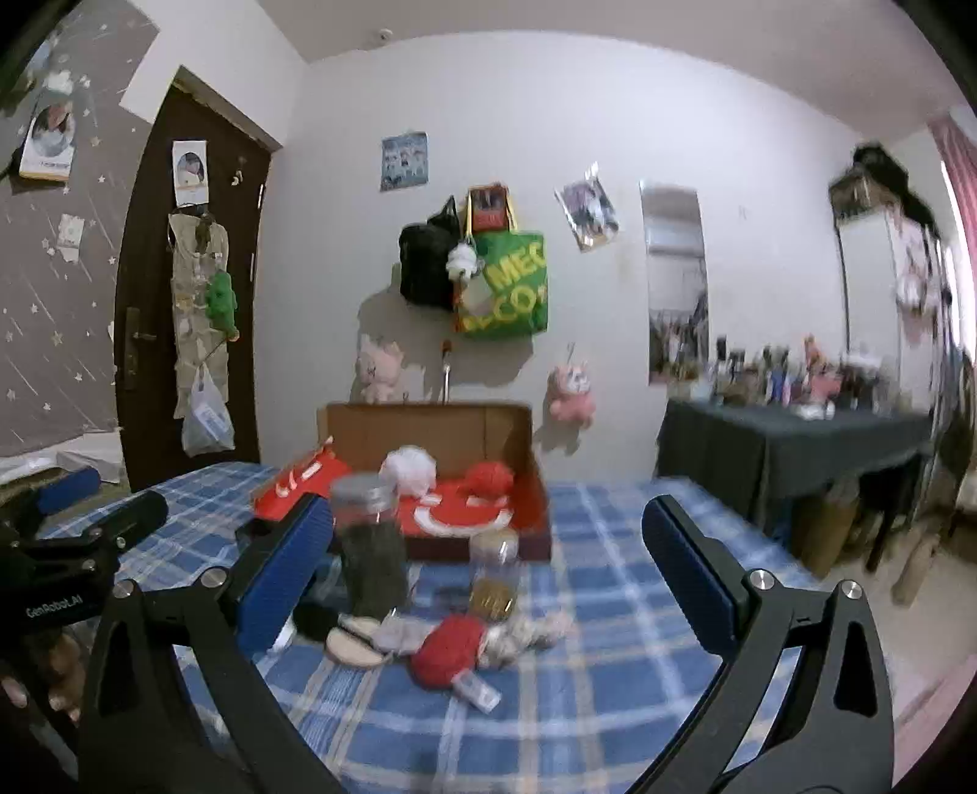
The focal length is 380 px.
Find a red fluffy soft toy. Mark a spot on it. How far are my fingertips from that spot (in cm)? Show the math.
Where the fingertips would meet: at (488, 494), depth ≈ 12.9 cm
Red fluffy soft toy: at (486, 480), depth ≈ 55.6 cm
Forward = object depth − fingertip depth = 55.6 − 12.9 = 42.7 cm
Right of the fingertips ≈ 0.1 cm
Down from the fingertips ≈ 10.0 cm
Total distance = √(forward² + right² + down²) = √(42.7² + 0.1² + 10.0²) = 43.9 cm
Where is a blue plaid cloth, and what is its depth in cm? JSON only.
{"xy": [618, 695], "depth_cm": 18.0}
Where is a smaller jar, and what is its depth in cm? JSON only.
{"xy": [493, 553], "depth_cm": 27.6}
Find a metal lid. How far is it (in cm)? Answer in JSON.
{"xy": [367, 491], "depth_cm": 26.5}
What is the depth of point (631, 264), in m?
1.39
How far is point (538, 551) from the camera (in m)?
0.37
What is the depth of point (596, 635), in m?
0.25
